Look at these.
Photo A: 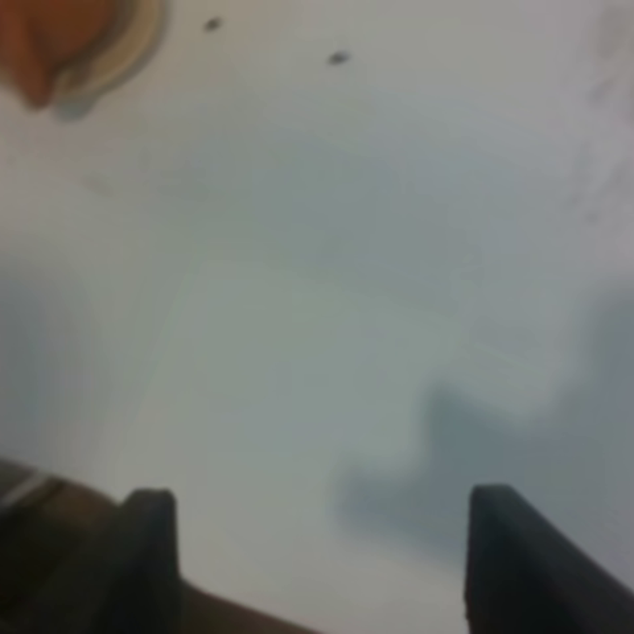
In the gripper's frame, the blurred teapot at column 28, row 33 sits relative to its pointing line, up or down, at 5.2 cm up.
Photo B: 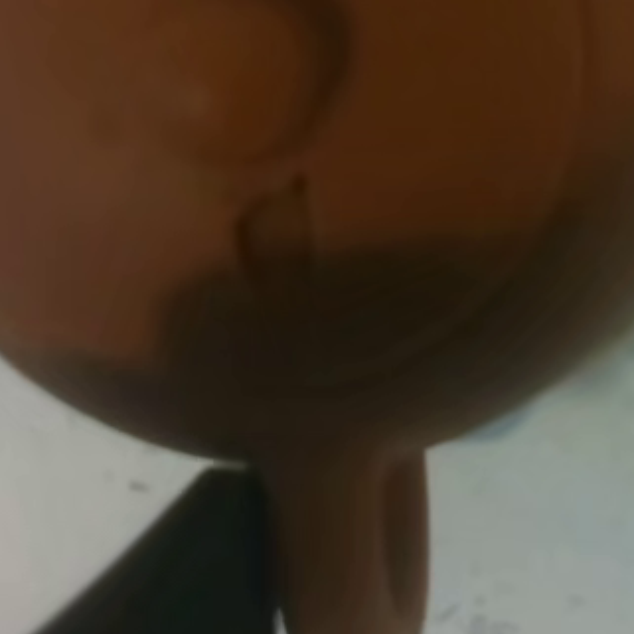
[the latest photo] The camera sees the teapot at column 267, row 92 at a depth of 9.4 cm.
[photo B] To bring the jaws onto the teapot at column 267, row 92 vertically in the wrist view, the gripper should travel 4.6 cm up.
